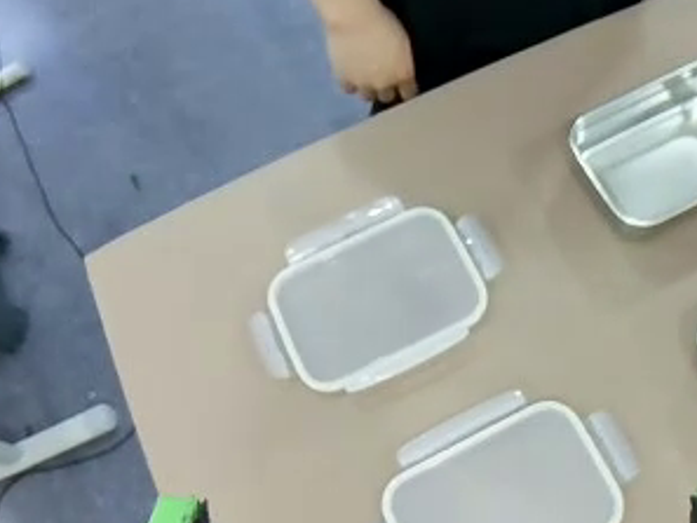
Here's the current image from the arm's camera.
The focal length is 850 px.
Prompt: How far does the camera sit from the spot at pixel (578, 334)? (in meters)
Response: 0.74m, roughly.

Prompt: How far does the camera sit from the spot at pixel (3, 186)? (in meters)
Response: 2.04m, roughly.

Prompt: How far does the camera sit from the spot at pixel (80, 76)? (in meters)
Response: 2.11m, roughly.

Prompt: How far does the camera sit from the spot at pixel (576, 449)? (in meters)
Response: 0.70m, roughly.

